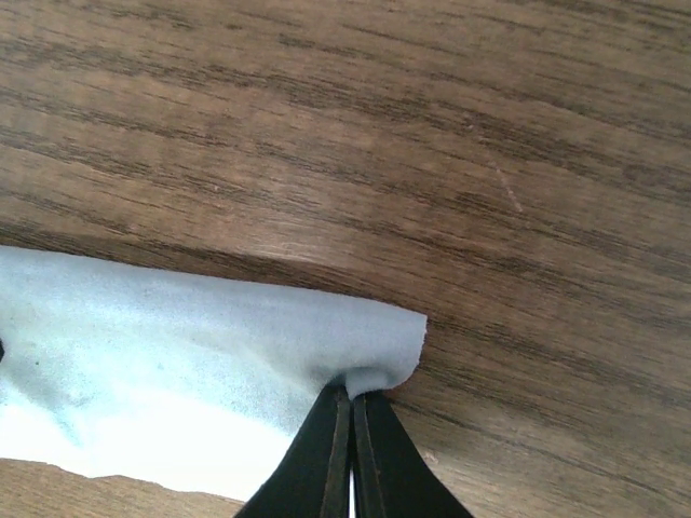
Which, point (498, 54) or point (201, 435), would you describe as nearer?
point (498, 54)

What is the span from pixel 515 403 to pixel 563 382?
11 mm

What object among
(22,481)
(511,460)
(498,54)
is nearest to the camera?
(498,54)

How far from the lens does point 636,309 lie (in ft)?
0.261

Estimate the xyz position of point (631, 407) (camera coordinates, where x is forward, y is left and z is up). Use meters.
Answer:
(0.085, -0.059, -0.030)

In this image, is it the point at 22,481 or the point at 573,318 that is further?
the point at 22,481

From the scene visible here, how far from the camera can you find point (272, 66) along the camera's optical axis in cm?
8.0

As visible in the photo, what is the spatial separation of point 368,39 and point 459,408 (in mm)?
77

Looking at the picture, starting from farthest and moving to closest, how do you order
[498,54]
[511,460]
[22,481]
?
[22,481], [511,460], [498,54]

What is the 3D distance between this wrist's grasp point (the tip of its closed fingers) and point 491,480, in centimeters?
3.6

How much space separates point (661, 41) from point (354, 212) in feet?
0.191

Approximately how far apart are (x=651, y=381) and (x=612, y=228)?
3.3 centimetres

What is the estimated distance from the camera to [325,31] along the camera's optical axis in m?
0.076

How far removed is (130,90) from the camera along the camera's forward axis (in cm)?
8.6

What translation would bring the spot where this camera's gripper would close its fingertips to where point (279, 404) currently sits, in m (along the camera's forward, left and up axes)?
(0.002, 0.016, 0.001)

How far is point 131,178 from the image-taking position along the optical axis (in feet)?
0.301

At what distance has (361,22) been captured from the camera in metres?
0.075

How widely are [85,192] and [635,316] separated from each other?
0.118 meters

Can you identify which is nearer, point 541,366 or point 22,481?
point 541,366

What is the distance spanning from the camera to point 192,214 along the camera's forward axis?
3.60 inches

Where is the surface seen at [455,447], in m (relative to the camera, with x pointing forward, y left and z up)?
(0.095, -0.025, -0.043)

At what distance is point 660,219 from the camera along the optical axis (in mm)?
75

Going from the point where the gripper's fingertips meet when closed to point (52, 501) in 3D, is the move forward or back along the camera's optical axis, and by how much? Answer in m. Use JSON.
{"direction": "forward", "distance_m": 0.031}

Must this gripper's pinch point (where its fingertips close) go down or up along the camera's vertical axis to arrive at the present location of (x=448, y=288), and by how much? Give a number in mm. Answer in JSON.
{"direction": "up", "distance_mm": 28}

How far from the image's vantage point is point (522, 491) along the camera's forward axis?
3.75 inches

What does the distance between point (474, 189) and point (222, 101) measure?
0.052 metres

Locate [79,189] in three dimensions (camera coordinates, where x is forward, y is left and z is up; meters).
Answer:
(0.095, 0.060, 0.016)
